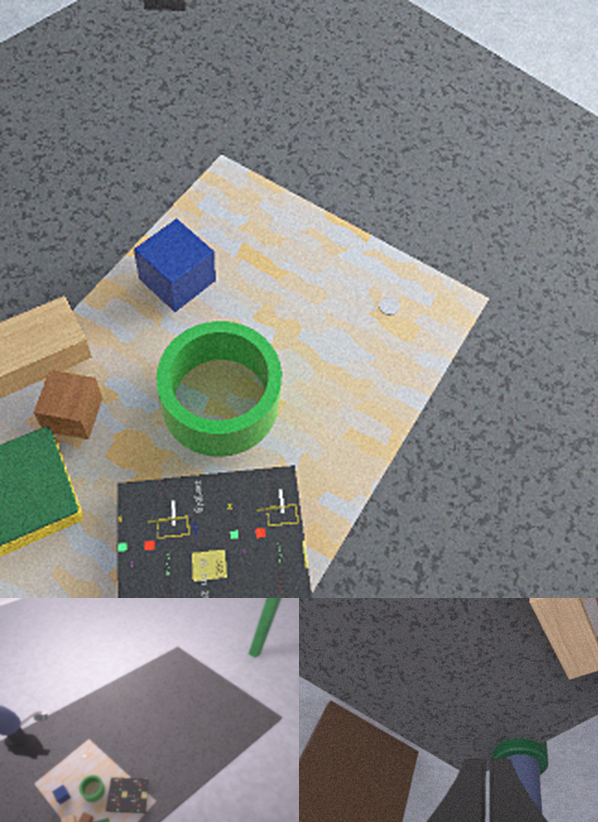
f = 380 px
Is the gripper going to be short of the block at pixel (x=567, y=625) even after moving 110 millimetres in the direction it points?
Yes

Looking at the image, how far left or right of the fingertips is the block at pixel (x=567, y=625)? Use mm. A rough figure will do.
Right 84 millimetres

